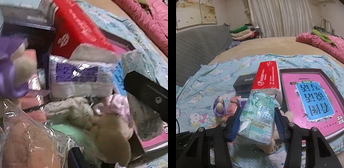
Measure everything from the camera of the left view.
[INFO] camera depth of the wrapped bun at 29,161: 8.8 cm
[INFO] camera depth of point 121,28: 68.4 cm
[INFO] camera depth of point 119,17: 78.8 cm
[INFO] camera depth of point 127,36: 65.1 cm
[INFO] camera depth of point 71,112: 18.1 cm
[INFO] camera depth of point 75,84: 20.0 cm
